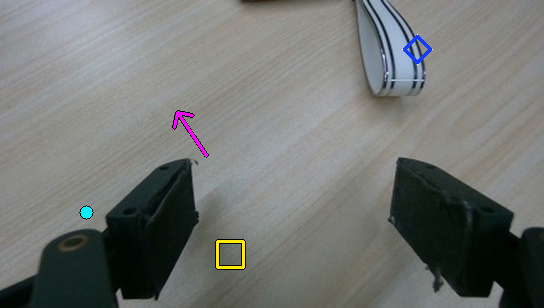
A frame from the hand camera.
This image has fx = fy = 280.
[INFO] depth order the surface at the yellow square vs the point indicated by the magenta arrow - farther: The point indicated by the magenta arrow.
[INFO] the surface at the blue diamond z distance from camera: 11.8 cm.
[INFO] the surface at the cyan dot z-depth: 11.2 cm.
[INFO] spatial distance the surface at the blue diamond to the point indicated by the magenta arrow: 11.0 cm.
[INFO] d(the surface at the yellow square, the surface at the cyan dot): 6.1 cm.
